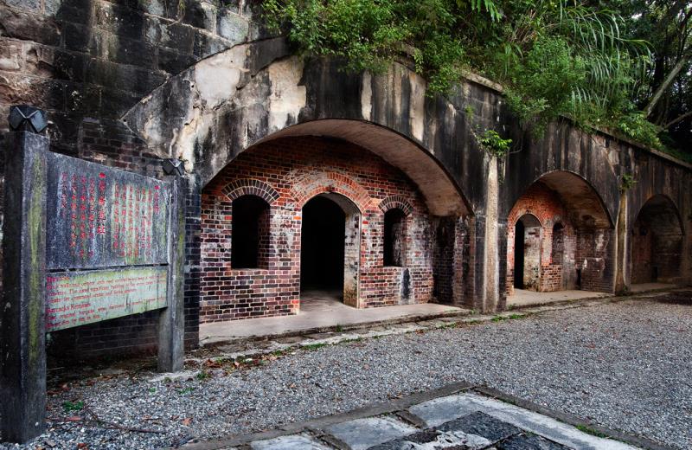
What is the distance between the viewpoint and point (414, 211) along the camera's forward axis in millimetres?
9188

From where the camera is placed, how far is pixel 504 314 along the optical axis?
28.3 feet

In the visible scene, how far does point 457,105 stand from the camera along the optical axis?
8195 millimetres

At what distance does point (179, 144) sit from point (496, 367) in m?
4.43

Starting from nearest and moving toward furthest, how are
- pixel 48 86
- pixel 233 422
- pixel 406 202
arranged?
pixel 233 422 < pixel 48 86 < pixel 406 202

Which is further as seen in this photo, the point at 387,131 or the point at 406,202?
the point at 406,202

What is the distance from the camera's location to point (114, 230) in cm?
366

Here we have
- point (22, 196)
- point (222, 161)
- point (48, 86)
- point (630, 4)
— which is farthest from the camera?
point (630, 4)

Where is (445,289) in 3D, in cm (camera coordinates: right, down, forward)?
(201, 130, 908)

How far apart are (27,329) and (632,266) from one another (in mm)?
18028

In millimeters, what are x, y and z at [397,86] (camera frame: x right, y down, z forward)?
(826, -2229, 7227)

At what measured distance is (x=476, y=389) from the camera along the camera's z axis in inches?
168

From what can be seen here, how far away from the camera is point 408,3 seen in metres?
6.94

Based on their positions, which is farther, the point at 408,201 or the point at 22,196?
the point at 408,201

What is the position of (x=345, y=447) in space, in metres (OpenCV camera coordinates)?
(0.00, 1.49, 3.00)

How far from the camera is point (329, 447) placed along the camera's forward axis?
9.86 feet

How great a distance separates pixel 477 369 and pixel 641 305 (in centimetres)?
822

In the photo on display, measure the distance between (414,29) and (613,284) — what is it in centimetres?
931

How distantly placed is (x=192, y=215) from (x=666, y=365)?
603 centimetres

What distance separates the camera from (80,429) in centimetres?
314

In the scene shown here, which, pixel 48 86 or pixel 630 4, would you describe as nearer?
pixel 48 86

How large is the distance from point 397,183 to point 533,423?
5.93 metres

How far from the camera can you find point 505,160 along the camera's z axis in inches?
348
